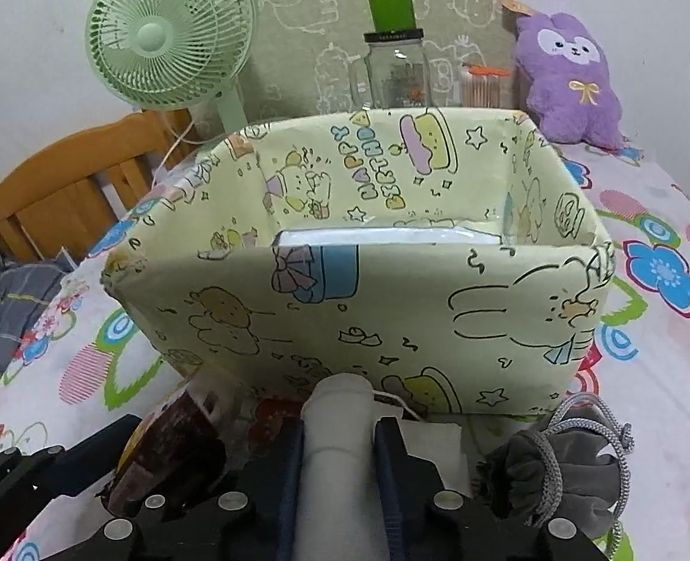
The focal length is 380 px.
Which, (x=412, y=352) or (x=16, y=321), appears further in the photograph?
(x=16, y=321)

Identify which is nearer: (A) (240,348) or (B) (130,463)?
(B) (130,463)

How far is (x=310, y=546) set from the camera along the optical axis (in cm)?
7.4

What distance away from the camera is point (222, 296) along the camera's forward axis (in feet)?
0.412

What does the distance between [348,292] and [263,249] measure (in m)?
0.030

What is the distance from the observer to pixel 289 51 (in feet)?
1.683

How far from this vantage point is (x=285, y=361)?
0.149 meters

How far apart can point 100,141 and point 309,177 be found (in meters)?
0.620

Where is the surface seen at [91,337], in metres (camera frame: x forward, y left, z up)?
(0.261, 0.212, -0.041)

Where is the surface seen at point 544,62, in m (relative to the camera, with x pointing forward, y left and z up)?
(0.371, -0.249, 0.287)

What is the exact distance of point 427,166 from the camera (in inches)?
9.07

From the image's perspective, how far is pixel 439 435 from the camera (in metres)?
0.127

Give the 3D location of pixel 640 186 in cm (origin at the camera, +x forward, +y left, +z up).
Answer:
(30.1, -31.3, 11.4)

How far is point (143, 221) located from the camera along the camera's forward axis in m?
0.160

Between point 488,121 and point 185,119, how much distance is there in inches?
22.23

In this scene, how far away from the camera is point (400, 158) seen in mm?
232

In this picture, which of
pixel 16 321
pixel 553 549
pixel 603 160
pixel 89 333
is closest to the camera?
pixel 553 549

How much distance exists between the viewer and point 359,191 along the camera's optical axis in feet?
0.824

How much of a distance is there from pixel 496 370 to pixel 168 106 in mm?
454

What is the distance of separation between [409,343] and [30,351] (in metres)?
0.361

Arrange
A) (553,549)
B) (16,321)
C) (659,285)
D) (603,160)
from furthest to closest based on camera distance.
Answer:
(16,321) → (603,160) → (659,285) → (553,549)

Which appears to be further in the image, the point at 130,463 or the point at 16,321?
the point at 16,321

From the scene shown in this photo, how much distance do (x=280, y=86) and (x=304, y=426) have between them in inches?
22.99
